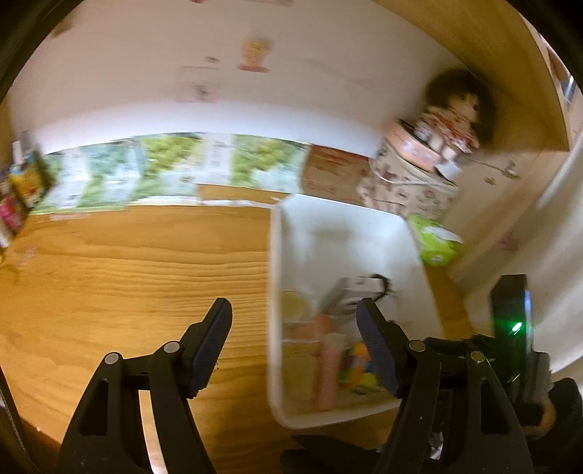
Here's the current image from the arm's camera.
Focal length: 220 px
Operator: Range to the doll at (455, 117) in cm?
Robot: Approximately 31.2 cm.
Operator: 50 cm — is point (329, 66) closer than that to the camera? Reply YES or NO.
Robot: YES
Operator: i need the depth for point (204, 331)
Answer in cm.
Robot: It's roughly 8.3 cm from the lens.
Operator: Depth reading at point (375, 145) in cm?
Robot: It's roughly 45.4 cm from the lens.
